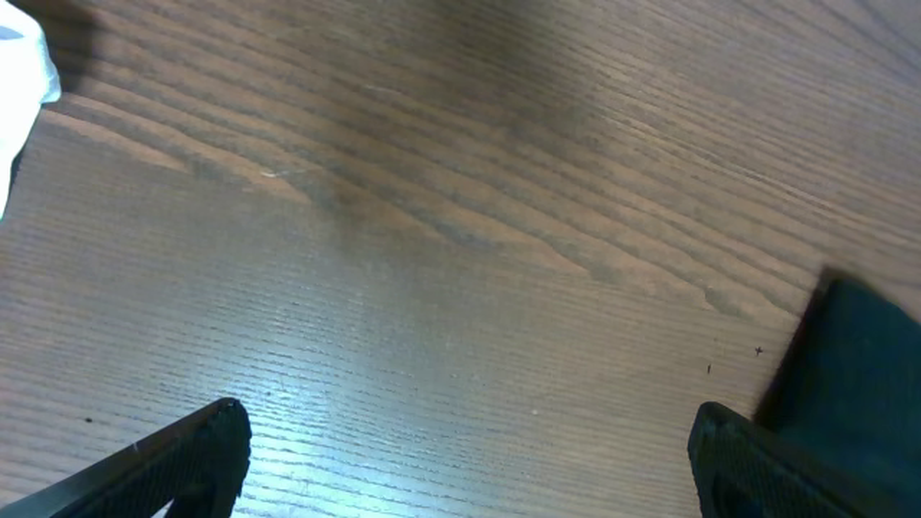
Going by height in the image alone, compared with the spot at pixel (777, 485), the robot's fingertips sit higher.
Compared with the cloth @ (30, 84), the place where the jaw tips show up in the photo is lower.
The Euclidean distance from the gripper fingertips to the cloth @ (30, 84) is 226mm.
